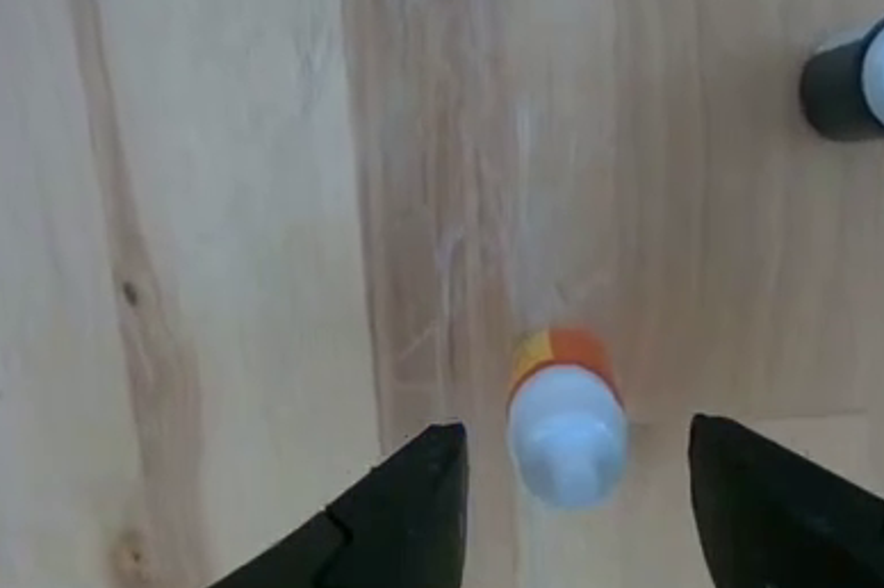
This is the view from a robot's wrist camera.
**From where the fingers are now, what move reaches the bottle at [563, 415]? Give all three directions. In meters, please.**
left: 0.002; up: 0.007; back: 0.006

